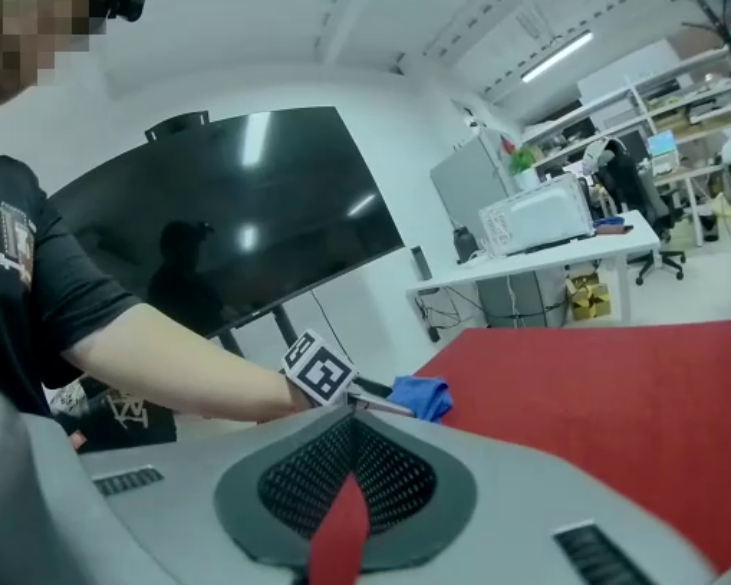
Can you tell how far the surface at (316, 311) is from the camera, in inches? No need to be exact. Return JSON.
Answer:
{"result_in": 44}
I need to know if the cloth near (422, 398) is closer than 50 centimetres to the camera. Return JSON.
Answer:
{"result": true}
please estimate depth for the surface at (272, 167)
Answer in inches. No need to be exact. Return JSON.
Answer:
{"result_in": 25}
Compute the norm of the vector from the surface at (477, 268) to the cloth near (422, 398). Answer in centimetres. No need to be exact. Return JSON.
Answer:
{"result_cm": 93}
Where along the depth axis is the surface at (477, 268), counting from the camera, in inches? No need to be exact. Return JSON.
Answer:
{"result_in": 41}
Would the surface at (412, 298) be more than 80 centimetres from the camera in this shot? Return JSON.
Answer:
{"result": true}
